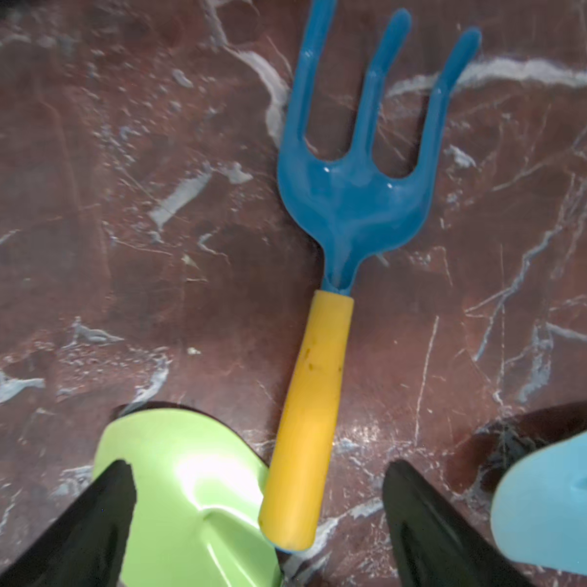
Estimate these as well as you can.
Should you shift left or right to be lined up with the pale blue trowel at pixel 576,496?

right

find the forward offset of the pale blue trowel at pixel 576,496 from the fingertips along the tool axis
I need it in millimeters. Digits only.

45

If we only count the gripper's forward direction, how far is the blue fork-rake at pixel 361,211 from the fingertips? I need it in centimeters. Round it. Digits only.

8

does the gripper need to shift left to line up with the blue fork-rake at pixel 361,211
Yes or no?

No

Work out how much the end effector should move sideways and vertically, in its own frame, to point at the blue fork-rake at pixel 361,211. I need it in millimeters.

right by 45; up by 52

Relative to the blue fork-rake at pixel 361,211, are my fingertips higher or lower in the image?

Lower

